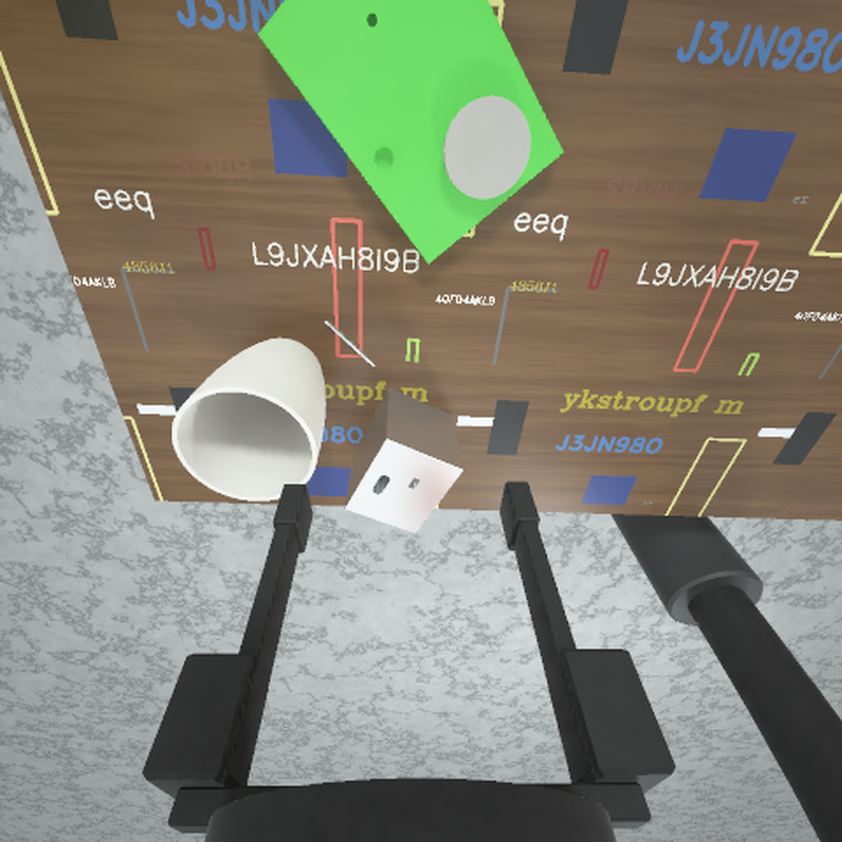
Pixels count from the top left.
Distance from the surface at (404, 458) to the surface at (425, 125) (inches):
7.0
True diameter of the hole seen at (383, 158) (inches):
0.4
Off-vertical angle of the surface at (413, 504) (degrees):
90
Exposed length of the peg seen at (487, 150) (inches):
0.3
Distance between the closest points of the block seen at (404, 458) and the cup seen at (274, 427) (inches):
1.3
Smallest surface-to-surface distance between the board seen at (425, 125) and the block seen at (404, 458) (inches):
3.6
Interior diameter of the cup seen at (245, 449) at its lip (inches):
2.7
